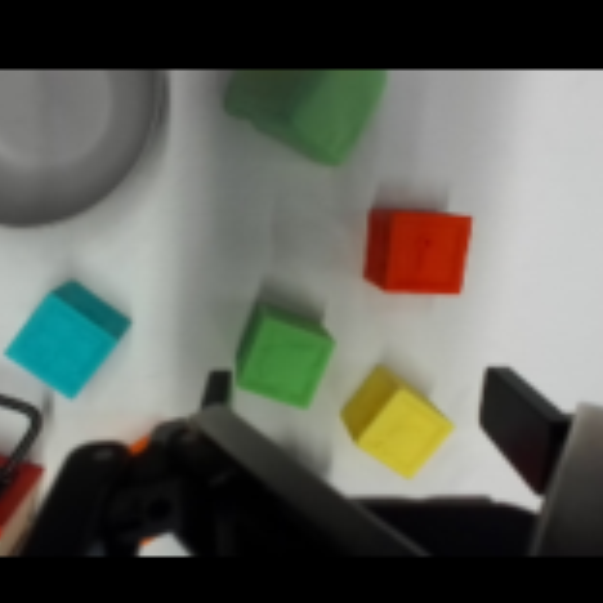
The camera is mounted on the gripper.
distance from pixel (75, 202) to the grey bowl at (13, 141) = 7.6 cm
distance from pixel (79, 148) to the small teal-blue cube at (67, 338) = 13.8 cm
distance from pixel (276, 102) to pixel (44, 434) = 31.8 cm
distance from pixel (330, 388) to pixel (396, 469) = 8.3 cm
